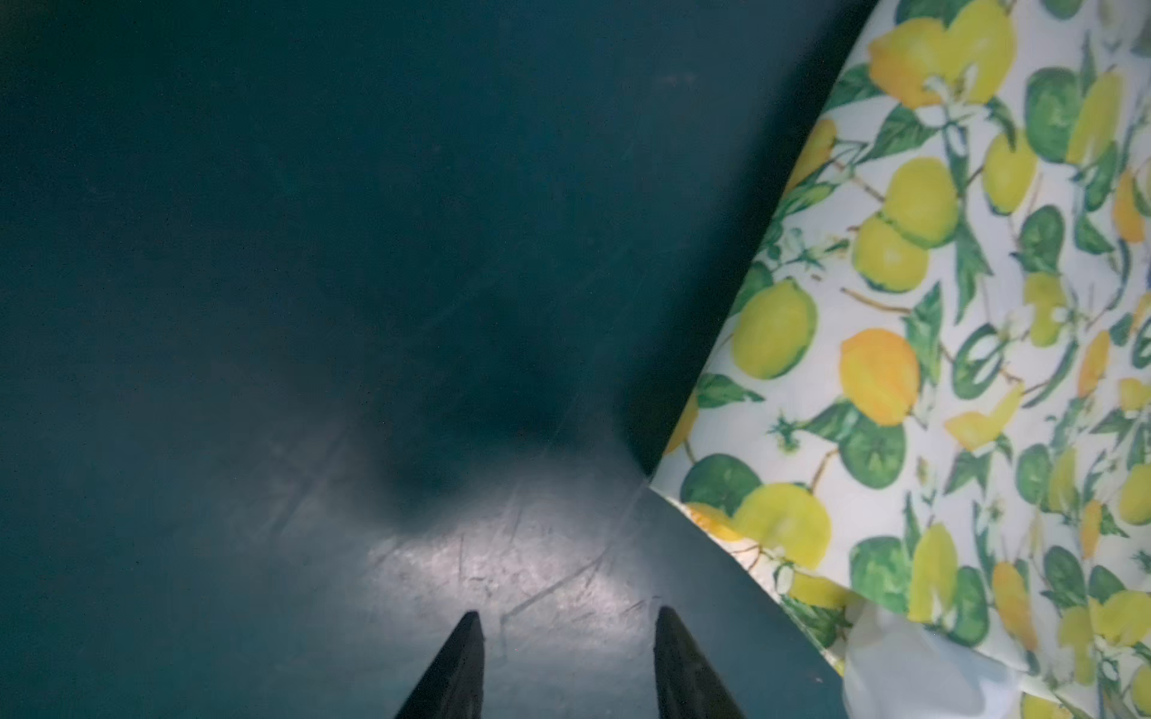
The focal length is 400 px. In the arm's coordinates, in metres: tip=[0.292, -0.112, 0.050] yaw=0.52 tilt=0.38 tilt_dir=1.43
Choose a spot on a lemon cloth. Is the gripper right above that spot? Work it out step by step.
Lemon cloth: at (909, 453)
Going straight down, the gripper lands at: (535, 521)
Offset right in the picture: about 0.095 m
Offset up in the picture: about 0.030 m
Picture right, in the arm's axes = (cos(yaw), sin(yaw)) = (cos(0.52), sin(0.52)) = (0.868, 0.497)
Picture up, in the arm's axes = (-sin(yaw), cos(yaw)) = (-0.497, 0.868)
Move = offset right * picture right + offset up * picture up = 0.095 * (0.868, 0.497) + 0.030 * (-0.497, 0.868) = (0.068, 0.073) m
Target = tip + move = (0.292, -0.112) + (0.068, 0.073) = (0.360, -0.039) m
Distance to move = sqrt(0.068^2 + 0.073^2) = 0.100 m
Lined up (within 0.02 m)? 0.100 >= 0.02, so no
